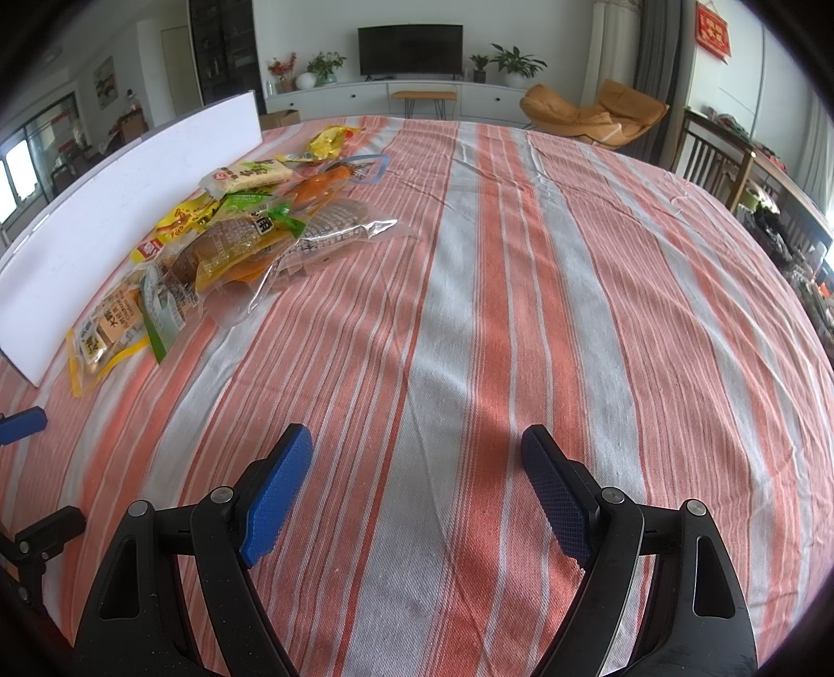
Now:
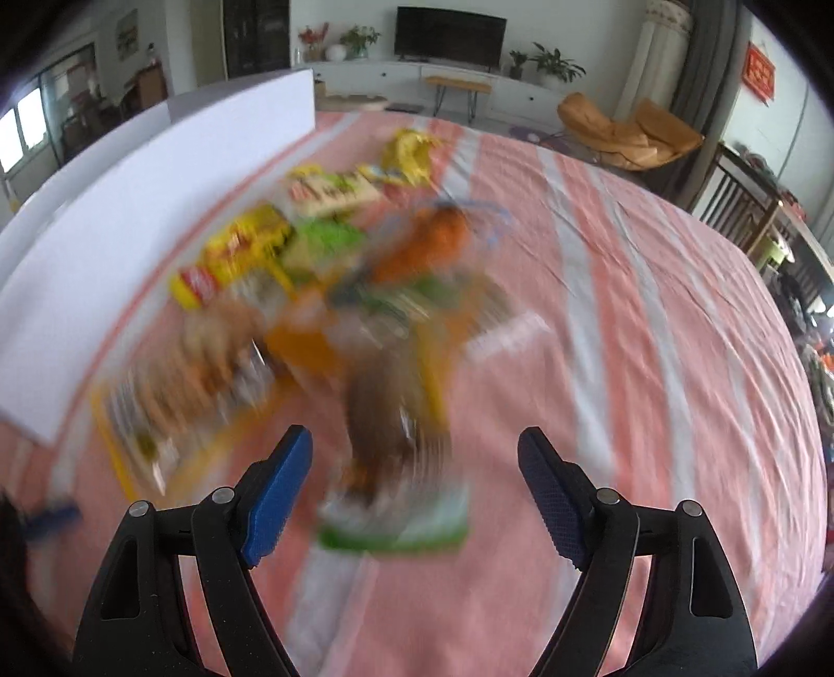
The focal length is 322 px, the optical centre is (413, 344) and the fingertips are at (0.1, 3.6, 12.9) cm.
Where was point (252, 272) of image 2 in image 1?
[186, 235]
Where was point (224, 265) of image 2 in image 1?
[168, 235]
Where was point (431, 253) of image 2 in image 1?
[304, 192]
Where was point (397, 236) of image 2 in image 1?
[288, 189]
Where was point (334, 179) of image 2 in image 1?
[252, 165]
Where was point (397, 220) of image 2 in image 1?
[297, 183]
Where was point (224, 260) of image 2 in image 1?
[168, 232]
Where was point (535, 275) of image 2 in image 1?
[413, 200]
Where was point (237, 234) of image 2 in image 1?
[180, 215]
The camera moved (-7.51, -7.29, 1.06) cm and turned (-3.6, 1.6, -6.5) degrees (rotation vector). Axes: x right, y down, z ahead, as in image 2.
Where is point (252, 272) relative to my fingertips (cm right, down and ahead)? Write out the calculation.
In image 1: (186, 235)
Lens distortion: too large to triangulate
Depth ≈ 17.0 cm
Right of the camera ≈ -9.5 cm
Down from the camera ≈ -4.3 cm
Offset = (right, down, depth) − fingertips = (-9.5, -4.3, 17.0) − (0.1, 3.6, 12.9) = (-9.6, -7.9, 4.1) cm
Is that point where the fingertips would close? no
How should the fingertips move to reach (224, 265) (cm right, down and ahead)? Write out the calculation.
In image 1: (168, 235)
Lens distortion: too large to triangulate
Depth ≈ 16.6 cm
Right of the camera ≈ -11.4 cm
Down from the camera ≈ -4.8 cm
Offset = (right, down, depth) − fingertips = (-11.4, -4.8, 16.6) − (0.1, 3.6, 12.9) = (-11.5, -8.4, 3.7) cm
Is that point where the fingertips would close? no
